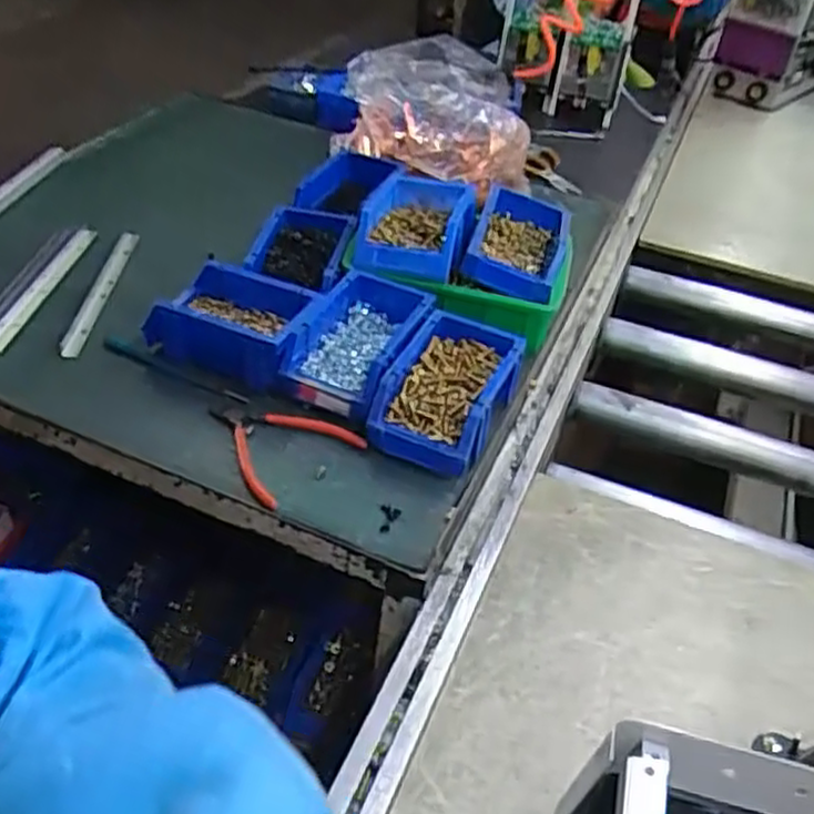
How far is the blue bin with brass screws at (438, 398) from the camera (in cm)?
77.3
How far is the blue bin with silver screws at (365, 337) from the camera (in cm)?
82.3
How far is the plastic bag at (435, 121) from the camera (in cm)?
114.6
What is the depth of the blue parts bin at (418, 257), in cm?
90.7
